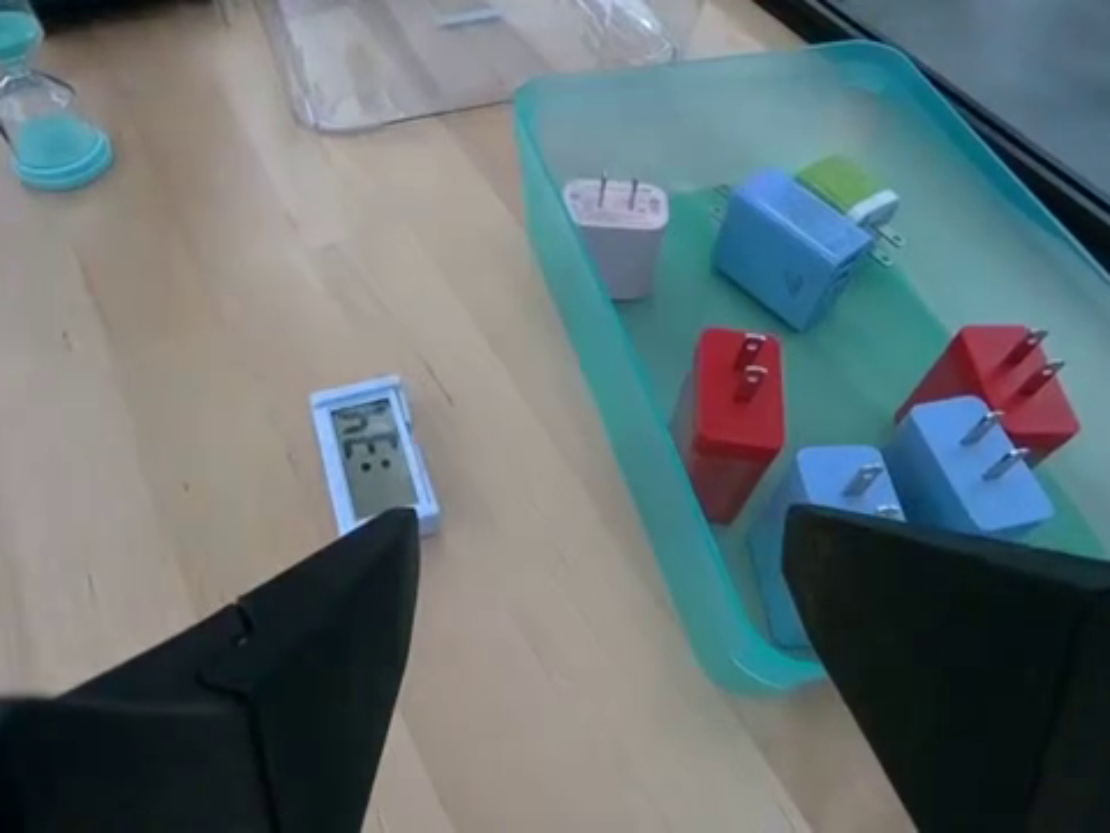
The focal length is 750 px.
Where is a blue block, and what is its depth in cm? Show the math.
Location: (792, 246)
Opposite edges: (730, 205), (842, 290)
Span in the image = sqrt((842 - 730)^2 + (290 - 205)^2) = 141 px
Real span: about 5.9 cm
Distance = focal length * real span / span in the image = 750 * 5.9 / 141 = 31.4 cm
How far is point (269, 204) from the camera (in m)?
0.363
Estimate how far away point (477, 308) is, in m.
0.333
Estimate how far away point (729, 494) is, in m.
0.260
